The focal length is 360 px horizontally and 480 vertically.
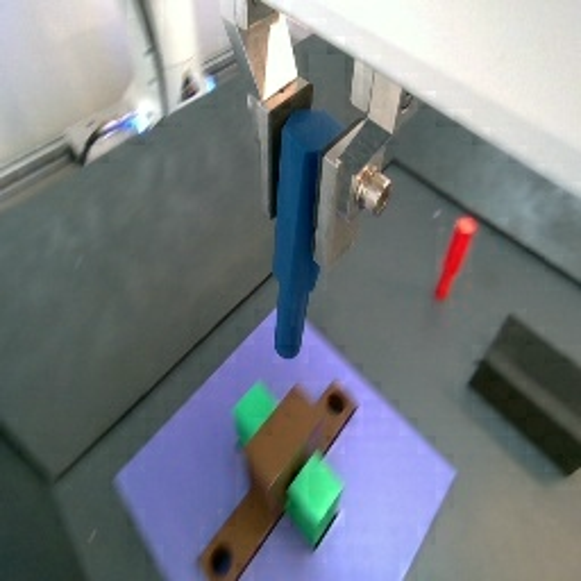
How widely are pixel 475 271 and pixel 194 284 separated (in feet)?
1.36

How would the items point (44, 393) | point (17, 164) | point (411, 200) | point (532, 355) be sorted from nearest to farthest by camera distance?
point (44, 393) → point (532, 355) → point (411, 200) → point (17, 164)

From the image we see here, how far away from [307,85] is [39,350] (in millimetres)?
374

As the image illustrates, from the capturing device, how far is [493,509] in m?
0.37

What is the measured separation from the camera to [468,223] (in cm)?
44.1

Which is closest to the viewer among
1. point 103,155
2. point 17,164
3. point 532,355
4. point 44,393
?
point 44,393

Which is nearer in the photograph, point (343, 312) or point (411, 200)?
point (343, 312)

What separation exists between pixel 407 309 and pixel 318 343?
6.51 inches

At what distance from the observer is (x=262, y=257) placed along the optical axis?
0.52 metres

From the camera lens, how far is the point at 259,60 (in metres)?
0.12

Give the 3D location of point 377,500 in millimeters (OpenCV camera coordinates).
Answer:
(86, 143, 324)

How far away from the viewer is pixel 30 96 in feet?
2.40

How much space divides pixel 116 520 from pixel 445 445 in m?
0.36

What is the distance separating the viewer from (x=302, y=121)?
0.436 ft

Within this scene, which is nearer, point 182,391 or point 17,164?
point 182,391

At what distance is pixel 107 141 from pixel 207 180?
285 mm

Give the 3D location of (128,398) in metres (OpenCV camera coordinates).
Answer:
(-0.185, 0.094, 0.420)

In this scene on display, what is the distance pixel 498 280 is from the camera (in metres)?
0.53

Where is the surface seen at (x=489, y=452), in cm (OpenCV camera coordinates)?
(23.3, 13.6, 39.9)

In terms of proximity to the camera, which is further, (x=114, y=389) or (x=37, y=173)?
(x=37, y=173)

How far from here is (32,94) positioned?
73.3cm

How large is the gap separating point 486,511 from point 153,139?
493 mm

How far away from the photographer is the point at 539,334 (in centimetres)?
43.3
